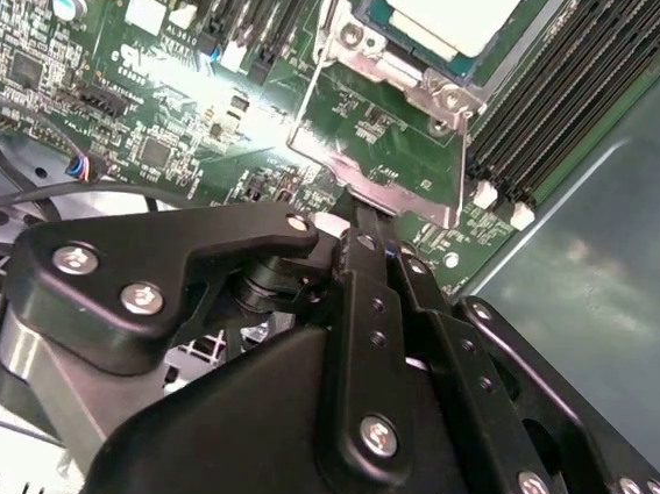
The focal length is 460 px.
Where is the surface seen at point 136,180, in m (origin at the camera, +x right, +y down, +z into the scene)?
(-0.090, -0.031, 0.213)

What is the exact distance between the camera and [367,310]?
90mm

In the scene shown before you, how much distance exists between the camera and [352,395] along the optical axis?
68 millimetres

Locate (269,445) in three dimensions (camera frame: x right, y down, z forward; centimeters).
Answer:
(-0.8, 2.7, 6.3)

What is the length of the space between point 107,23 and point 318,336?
161mm

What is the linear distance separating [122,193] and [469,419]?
0.207 m

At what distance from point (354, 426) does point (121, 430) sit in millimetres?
30

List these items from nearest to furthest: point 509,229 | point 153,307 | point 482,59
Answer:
point 153,307 → point 482,59 → point 509,229

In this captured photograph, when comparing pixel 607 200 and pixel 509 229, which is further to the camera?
pixel 509 229

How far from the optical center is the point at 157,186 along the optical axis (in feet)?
0.703

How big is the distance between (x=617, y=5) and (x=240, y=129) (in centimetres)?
15.4

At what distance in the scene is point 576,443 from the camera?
0.090m

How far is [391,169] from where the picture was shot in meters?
0.206

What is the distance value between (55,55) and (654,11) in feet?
0.764

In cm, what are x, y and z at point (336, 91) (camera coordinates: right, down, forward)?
(0.3, -6.4, 18.8)

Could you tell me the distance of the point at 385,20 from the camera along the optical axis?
6.60 inches

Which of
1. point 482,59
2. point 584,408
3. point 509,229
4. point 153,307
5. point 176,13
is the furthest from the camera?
point 509,229

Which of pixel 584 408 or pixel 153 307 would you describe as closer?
pixel 153 307

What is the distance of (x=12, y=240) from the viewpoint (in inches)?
9.26

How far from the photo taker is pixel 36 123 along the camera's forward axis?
0.199 m

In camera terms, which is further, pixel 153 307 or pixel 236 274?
pixel 236 274

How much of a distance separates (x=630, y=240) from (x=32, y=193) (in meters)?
0.249

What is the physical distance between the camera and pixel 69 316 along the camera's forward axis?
65 millimetres
